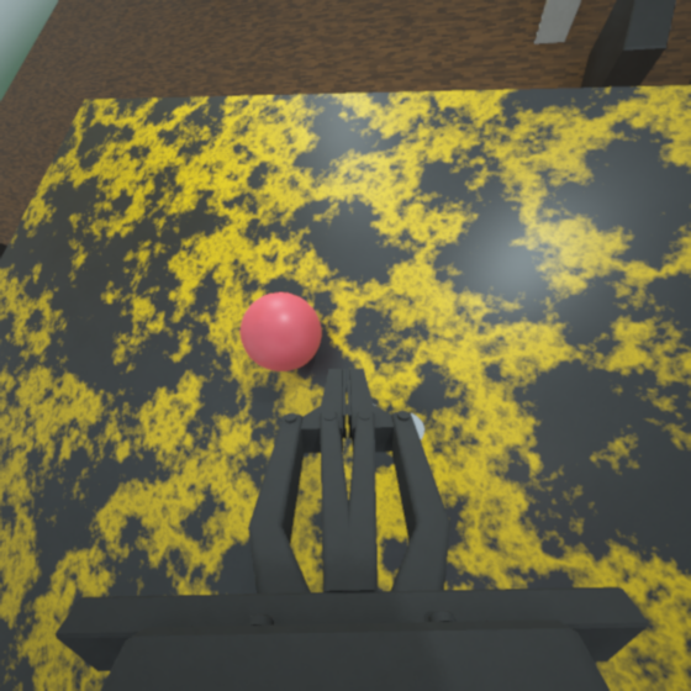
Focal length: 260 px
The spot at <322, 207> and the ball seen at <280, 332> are 0.17 metres apart.
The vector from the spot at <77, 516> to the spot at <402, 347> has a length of 0.38 metres.
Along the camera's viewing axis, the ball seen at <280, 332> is 0.19 metres out.
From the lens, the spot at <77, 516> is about 0.28 metres away.
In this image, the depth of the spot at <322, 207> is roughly 0.28 metres.
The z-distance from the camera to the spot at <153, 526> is 0.25 metres.
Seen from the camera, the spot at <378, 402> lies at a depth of 0.22 metres.
